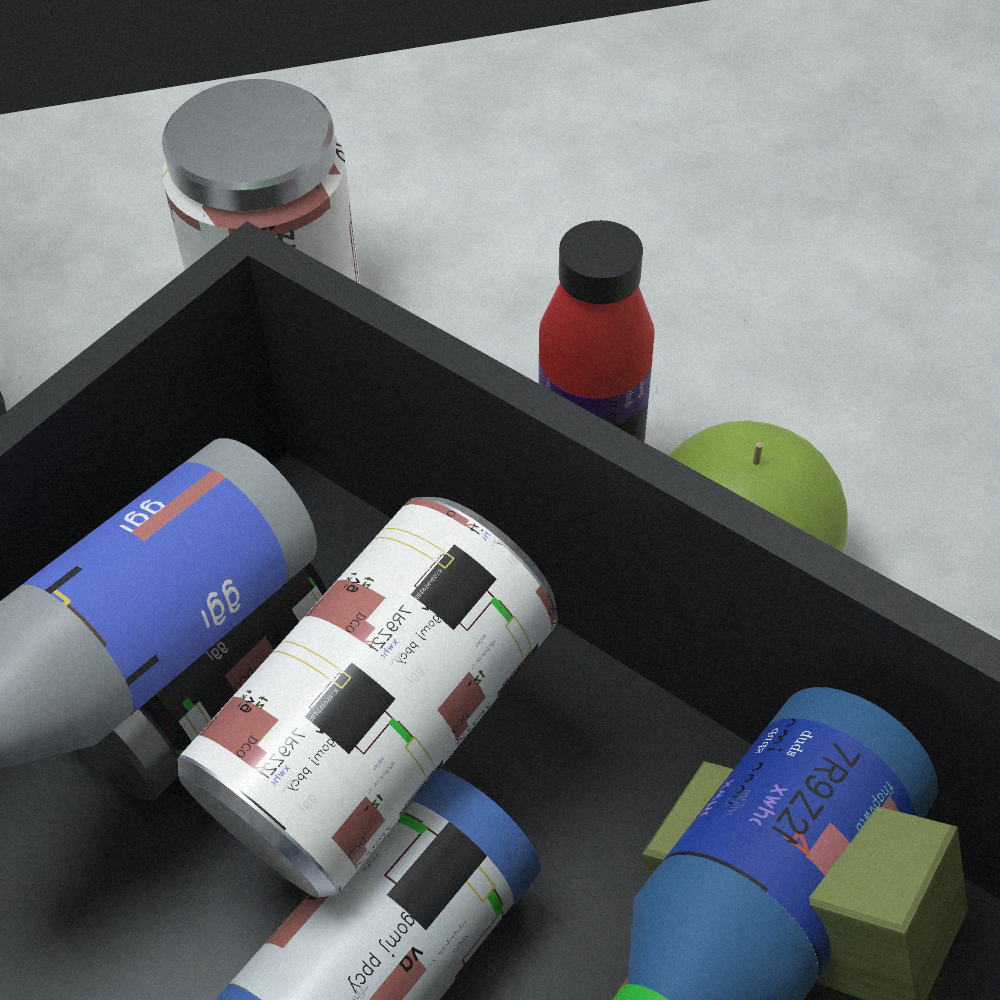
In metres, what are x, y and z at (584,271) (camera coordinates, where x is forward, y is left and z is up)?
(0.539, -0.030, 0.081)

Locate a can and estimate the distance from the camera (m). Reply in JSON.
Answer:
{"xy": [370, 693], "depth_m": 0.467}

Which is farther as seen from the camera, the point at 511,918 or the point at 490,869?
the point at 511,918

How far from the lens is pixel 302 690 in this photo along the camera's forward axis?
46.7 cm

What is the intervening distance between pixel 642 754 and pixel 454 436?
0.139m

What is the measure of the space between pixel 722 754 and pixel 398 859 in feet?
0.472

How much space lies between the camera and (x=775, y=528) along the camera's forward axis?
1.615 feet

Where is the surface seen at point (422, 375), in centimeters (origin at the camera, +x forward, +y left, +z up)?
(55.1, 2.8, 4.5)

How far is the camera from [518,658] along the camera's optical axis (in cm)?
49.9

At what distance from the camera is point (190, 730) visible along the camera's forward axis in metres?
0.533

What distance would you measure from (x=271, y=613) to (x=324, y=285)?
12.2 cm

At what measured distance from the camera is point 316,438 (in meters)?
0.639

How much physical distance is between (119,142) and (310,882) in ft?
1.562

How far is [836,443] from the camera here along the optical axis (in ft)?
2.194

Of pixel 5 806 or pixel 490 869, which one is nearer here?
pixel 490 869

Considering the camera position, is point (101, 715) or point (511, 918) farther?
point (511, 918)

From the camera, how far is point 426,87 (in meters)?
0.825

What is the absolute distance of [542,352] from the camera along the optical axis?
1.899 feet
